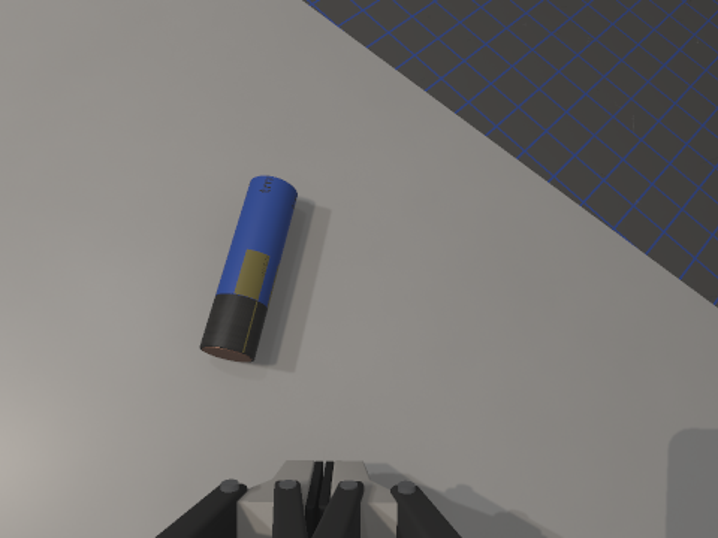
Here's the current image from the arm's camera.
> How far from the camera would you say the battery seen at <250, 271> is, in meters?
0.177
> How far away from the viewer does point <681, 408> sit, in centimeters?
20.2
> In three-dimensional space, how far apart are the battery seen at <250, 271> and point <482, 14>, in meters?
0.185
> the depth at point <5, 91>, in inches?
8.2
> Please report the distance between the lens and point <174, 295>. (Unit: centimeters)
18.9
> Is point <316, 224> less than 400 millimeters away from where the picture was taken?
Yes.
